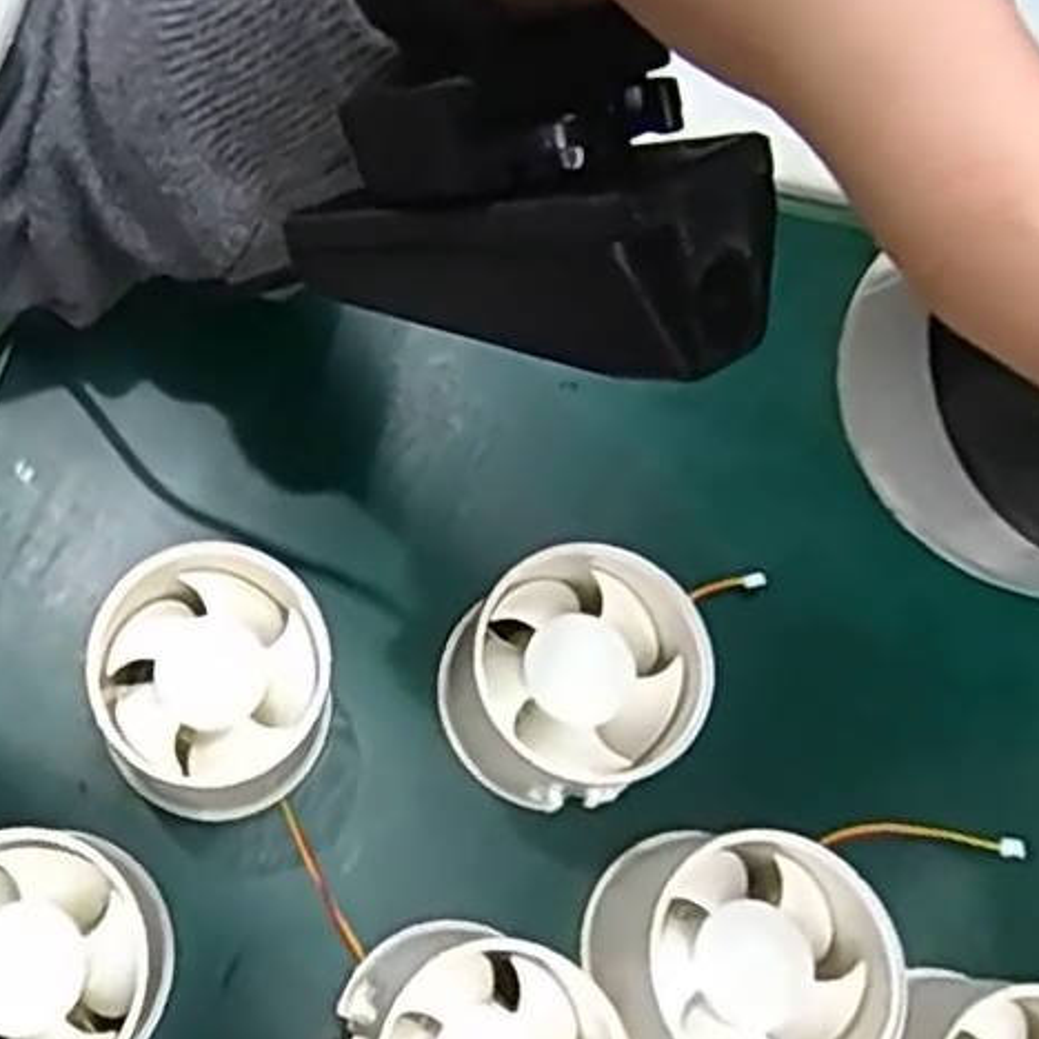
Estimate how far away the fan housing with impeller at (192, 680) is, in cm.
30.0
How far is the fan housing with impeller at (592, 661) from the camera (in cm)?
30.2
